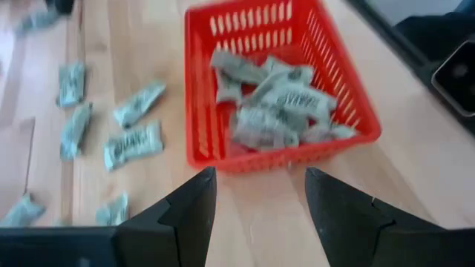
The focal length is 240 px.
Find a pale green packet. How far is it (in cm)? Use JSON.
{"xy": [129, 113], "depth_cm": 22.6}
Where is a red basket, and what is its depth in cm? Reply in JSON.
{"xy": [256, 28], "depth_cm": 22.5}
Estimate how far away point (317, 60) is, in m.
0.201
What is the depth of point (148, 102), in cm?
22.9
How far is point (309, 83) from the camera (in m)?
0.200
